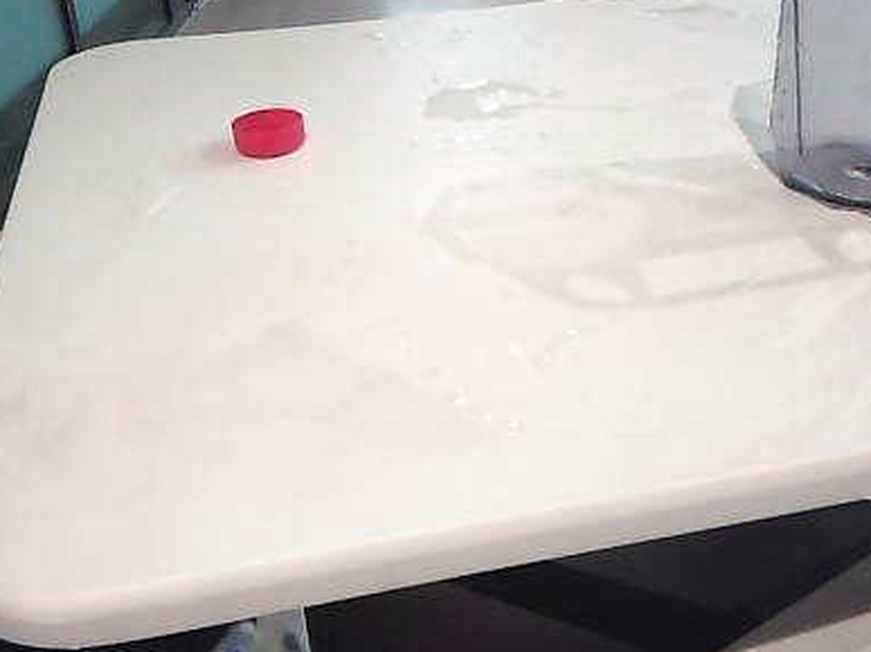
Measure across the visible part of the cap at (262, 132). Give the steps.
Real size ≈ 3.3 cm
Edges: (232, 132), (307, 132)
Size in the image = 307 - 232 = 75 px
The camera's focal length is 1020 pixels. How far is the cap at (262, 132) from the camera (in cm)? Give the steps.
Distance from the camera = focal length * real size / size in the image = 1020 * 3.3 / 75 = 44.9 cm
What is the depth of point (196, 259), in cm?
37.1
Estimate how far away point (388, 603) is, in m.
0.61
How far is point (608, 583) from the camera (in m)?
0.61
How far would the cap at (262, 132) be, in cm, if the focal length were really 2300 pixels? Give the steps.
Distance from the camera = focal length * real size / size in the image = 2300 * 3.3 / 75 = 101.2 cm
